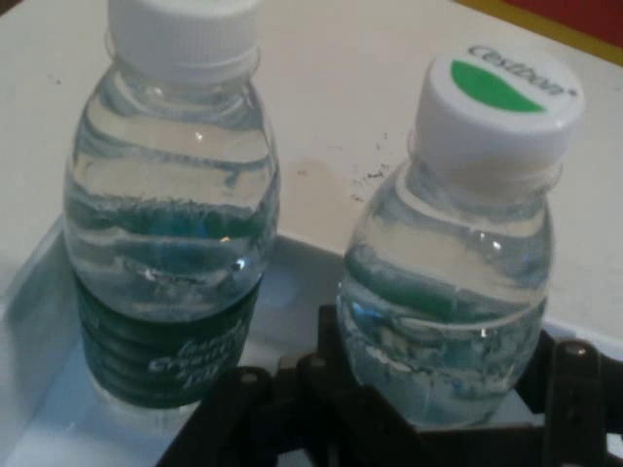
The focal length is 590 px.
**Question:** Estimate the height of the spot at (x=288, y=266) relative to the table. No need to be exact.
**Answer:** 6cm

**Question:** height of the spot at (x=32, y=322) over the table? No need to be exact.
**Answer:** 6cm

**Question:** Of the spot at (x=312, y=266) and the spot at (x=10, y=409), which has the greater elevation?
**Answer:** the spot at (x=312, y=266)

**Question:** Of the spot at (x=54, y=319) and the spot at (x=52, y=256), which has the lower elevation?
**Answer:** the spot at (x=54, y=319)

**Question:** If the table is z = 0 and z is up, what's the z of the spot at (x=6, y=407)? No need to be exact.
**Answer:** 3cm

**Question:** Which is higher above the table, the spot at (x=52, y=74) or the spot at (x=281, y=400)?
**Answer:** the spot at (x=281, y=400)

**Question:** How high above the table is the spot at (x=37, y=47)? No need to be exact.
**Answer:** 0cm

